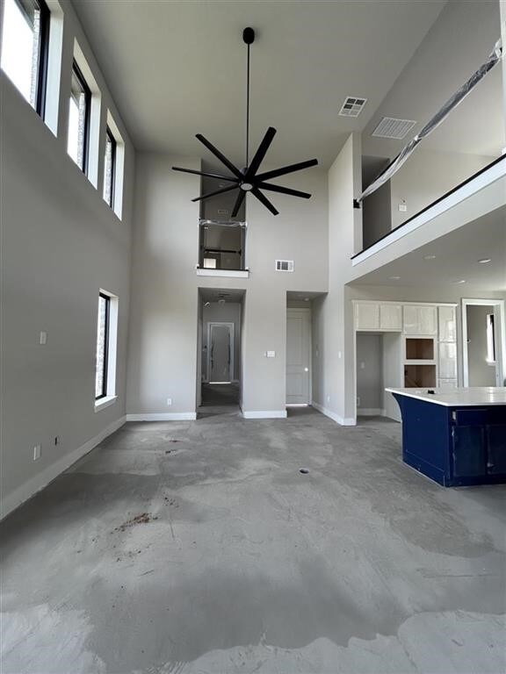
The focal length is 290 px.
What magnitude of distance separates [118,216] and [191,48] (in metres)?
2.54

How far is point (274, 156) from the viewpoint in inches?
231

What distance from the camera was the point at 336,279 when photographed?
228 inches

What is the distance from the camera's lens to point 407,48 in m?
3.80

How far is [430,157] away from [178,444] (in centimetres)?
723

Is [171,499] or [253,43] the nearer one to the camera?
[171,499]

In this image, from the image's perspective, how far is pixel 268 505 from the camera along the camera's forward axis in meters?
2.57

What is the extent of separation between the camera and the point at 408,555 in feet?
6.40

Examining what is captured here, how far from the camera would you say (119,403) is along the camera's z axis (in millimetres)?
5172

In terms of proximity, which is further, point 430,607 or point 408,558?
point 408,558

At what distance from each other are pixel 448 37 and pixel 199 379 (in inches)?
268

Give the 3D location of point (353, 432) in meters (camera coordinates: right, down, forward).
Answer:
(1.68, 1.59, 4.91)

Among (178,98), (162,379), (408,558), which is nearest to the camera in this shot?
(408,558)

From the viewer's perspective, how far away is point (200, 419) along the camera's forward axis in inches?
225

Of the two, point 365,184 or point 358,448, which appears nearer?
point 358,448

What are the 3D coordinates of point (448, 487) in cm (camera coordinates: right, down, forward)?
(196, 151, 295)

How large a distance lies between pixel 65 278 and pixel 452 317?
6474 mm

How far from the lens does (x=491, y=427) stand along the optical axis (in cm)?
296

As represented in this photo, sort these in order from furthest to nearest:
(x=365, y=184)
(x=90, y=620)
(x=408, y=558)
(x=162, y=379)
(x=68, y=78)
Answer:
(x=365, y=184), (x=162, y=379), (x=68, y=78), (x=408, y=558), (x=90, y=620)

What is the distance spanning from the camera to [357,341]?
20.6 ft

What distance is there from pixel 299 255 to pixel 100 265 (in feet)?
12.5

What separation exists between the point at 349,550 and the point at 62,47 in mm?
5366

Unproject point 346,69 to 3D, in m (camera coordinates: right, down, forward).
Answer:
(1.30, -3.71, 4.08)
